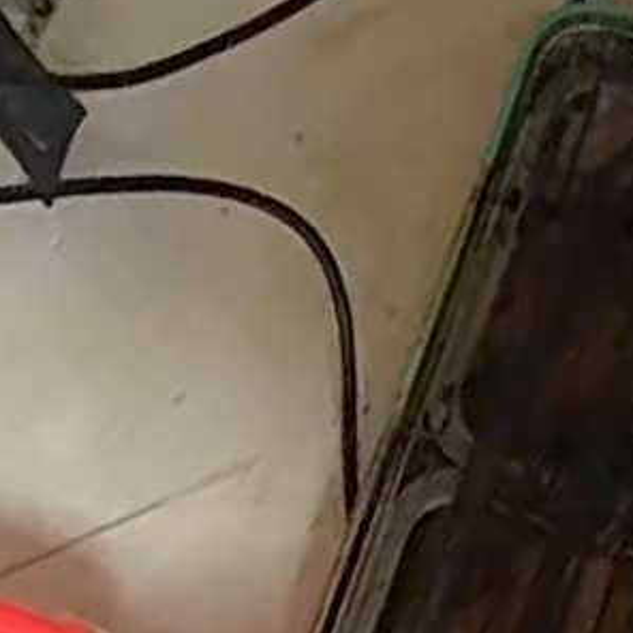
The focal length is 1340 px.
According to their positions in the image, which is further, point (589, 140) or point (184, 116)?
point (184, 116)

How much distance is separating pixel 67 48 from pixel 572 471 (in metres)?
0.386

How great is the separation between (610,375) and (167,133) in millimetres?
264

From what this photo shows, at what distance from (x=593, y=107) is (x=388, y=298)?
13.9cm

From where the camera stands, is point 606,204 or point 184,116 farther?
point 184,116

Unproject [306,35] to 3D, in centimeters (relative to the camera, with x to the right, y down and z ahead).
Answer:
(-0.4, -15.1, 72.9)

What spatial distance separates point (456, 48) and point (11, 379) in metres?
0.294

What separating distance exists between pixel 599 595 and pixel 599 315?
133 millimetres

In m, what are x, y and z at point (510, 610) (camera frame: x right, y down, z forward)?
(0.086, 0.132, 0.591)

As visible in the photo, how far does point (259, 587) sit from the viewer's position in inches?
25.28

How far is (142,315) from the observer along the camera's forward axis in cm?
71.5

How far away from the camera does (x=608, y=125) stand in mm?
632

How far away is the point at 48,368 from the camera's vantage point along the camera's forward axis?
713 millimetres

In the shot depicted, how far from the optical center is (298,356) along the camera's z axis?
2.284 ft

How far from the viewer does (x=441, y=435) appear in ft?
1.997

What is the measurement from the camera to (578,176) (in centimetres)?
63.2

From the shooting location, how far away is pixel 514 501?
0.605 metres

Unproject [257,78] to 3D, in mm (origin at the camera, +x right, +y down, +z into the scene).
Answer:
(-30, -126, 719)

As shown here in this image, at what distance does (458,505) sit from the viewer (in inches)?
23.79

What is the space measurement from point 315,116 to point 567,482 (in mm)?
243
